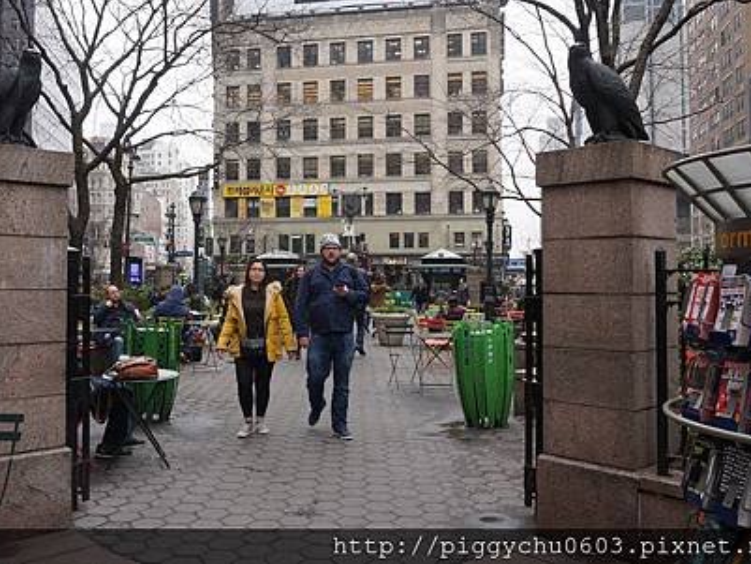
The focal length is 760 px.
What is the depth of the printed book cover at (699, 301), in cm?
333.7
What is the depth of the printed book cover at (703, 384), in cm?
335.5
